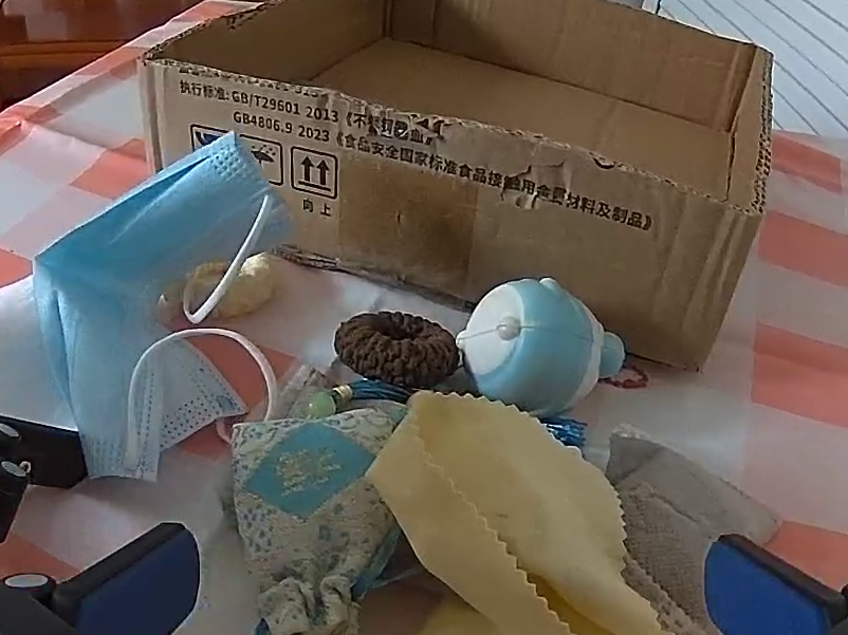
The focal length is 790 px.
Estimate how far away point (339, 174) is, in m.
0.29
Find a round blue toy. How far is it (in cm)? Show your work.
Pixel: (536, 351)
Endpoints: (482, 299), (580, 397)
Apparent size = √((580 - 482)² + (397 - 299)²) = 139 px
Physical size ≈ 4.5 cm
Depth = focal length × physical size / apparent size = 790 × 4.5 / 139 = 25.6 cm
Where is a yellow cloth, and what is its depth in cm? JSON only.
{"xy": [501, 508], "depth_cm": 18.1}
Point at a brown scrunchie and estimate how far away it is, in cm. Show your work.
Pixel: (407, 351)
Endpoints: (336, 331), (458, 365)
Apparent size = √((458 - 336)² + (365 - 331)²) = 127 px
Physical size ≈ 4.3 cm
Depth = focal length × physical size / apparent size = 790 × 4.3 / 127 = 26.7 cm
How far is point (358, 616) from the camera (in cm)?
19.1
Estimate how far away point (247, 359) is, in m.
0.28
